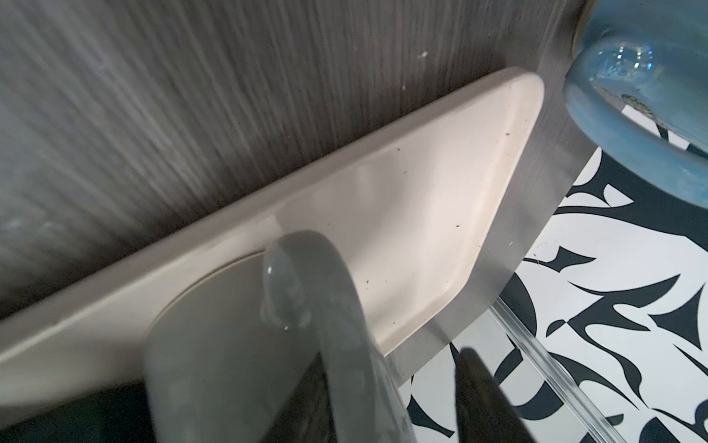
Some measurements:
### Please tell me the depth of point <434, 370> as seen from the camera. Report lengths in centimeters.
I'd estimate 79.1cm.

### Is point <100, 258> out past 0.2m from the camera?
No.

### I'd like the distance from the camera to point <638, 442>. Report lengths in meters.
Close to 0.627m.

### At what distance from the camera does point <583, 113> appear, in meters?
0.120m or so.

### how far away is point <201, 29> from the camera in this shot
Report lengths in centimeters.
6.6cm from the camera.

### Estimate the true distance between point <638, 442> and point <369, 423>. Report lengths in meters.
Somewhere around 0.869m.

